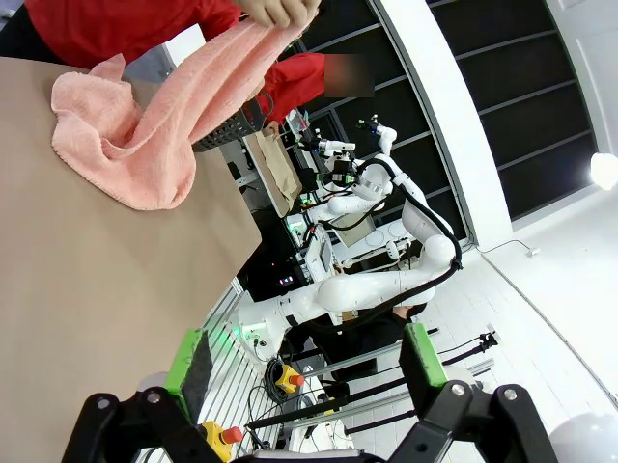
Of point (213, 338) and point (416, 16), the shallower in depth is point (213, 338).
The distance from the camera to point (574, 289) is 2.61 metres.
Point (53, 176) is at a depth of 0.42 metres.
